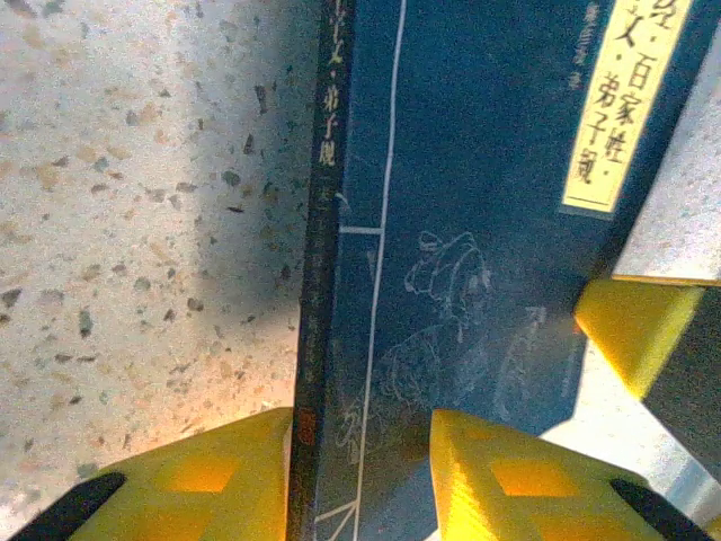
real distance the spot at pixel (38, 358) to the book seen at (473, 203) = 3.4 in
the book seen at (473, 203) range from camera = 3.9 in
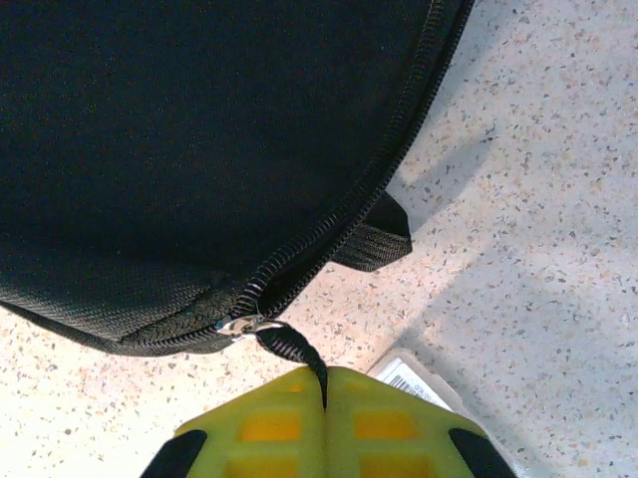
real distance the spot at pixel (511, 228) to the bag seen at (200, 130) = 6.3 in
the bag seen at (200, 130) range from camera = 5.8 in
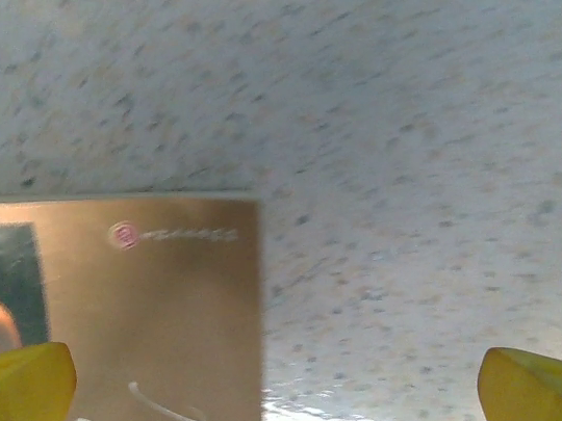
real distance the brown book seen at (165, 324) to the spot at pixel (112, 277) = 0.9 in
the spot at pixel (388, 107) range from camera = 5.6 in
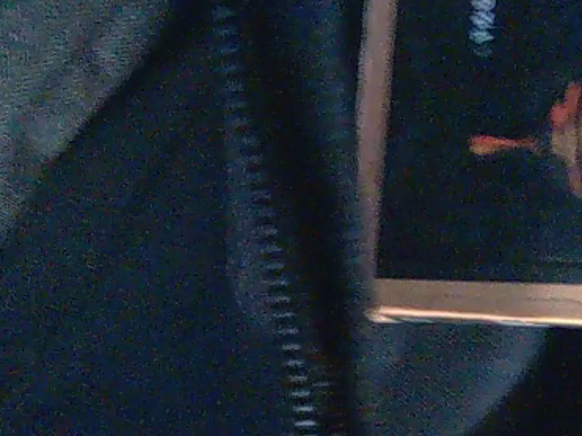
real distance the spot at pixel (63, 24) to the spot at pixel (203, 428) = 4.3 in
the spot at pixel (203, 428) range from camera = 6.5 in
